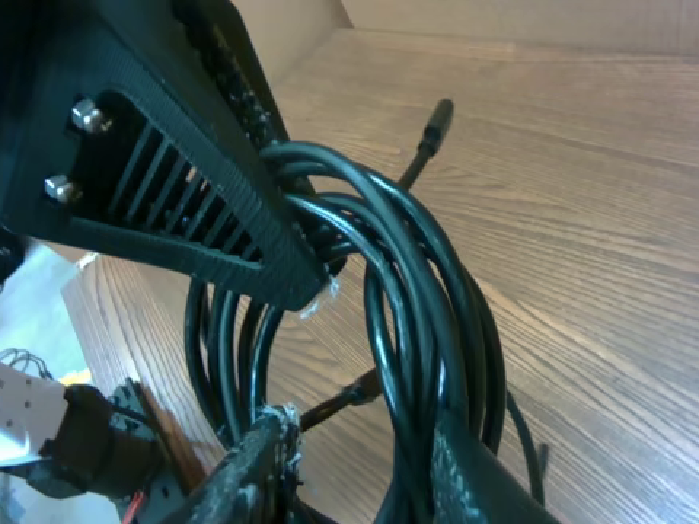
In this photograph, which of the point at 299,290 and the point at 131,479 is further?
the point at 131,479

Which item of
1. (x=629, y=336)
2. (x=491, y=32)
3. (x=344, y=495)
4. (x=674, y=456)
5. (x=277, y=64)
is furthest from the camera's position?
(x=277, y=64)

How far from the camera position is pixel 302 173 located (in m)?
0.12

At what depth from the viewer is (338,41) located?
3.370ft

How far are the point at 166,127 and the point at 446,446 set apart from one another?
8.3cm

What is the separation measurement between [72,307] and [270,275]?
2.935ft

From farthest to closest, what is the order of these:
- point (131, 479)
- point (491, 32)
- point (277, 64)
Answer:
point (277, 64) → point (491, 32) → point (131, 479)

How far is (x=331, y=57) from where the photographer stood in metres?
1.00

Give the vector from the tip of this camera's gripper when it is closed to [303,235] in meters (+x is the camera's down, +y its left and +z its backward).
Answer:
(-0.041, 0.015, -0.019)

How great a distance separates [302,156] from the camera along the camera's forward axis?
0.11 meters

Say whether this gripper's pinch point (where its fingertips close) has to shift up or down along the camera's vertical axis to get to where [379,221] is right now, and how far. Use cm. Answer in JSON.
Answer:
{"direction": "up", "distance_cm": 4.4}

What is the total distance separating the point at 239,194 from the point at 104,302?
32.55 inches

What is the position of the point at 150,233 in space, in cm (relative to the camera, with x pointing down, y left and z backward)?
(-0.7, 4.8, -11.6)

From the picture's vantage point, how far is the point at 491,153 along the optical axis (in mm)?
596

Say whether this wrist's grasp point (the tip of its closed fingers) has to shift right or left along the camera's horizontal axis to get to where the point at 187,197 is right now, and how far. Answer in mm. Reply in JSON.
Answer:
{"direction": "left", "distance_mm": 42}

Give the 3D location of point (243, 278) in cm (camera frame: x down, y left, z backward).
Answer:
(0.4, 2.6, -11.8)

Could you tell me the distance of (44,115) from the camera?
0.328 feet

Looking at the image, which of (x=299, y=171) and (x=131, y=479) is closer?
(x=299, y=171)

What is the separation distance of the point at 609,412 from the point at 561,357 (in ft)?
0.19

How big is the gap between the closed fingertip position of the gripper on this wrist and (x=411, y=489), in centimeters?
2.3

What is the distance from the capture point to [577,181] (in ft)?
1.67

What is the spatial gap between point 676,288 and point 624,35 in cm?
37.1

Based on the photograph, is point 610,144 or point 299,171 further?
point 610,144

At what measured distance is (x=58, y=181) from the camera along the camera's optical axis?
0.11m

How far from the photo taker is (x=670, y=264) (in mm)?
407

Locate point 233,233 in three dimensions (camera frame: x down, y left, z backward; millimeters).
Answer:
(-7, 27, -114)

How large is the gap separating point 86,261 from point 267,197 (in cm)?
97.2
